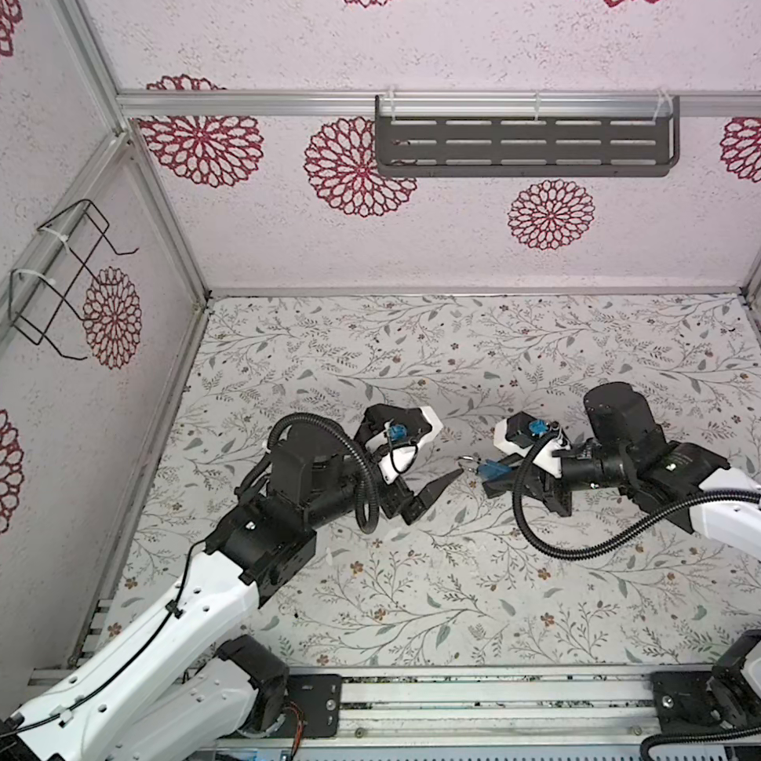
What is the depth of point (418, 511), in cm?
66.2
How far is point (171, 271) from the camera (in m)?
1.178
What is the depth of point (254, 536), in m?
0.551
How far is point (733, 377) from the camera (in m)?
1.104
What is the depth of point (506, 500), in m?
0.943
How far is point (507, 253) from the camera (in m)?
1.219
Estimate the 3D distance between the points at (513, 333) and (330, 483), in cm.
66.0
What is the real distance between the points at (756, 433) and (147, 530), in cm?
102.5
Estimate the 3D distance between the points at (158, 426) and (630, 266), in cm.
99.7
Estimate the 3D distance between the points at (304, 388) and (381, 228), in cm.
35.0
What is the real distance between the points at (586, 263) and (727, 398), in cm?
38.7
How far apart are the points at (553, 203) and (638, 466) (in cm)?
64.3
